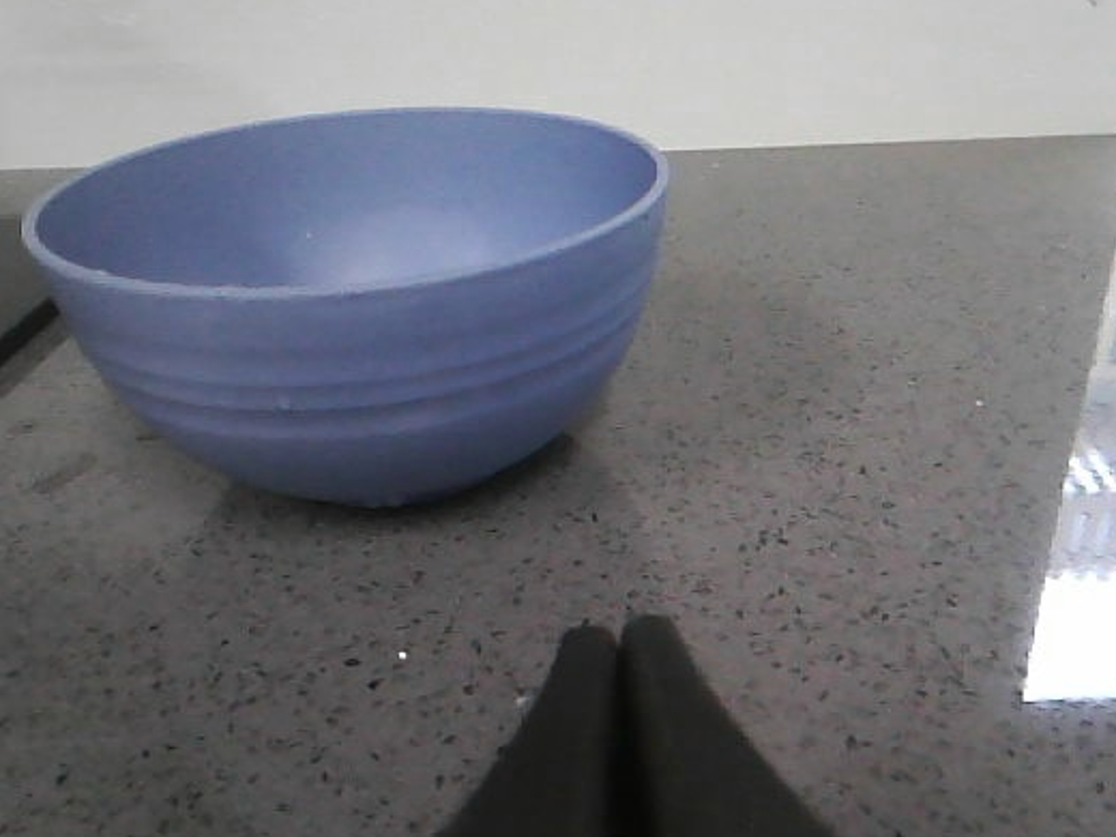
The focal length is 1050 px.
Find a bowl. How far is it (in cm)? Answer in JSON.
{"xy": [348, 299], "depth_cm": 19.2}
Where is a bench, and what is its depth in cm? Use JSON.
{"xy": [896, 462], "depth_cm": 27.3}
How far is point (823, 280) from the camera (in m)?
0.39
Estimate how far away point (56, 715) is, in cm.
20.2
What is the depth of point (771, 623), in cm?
21.9
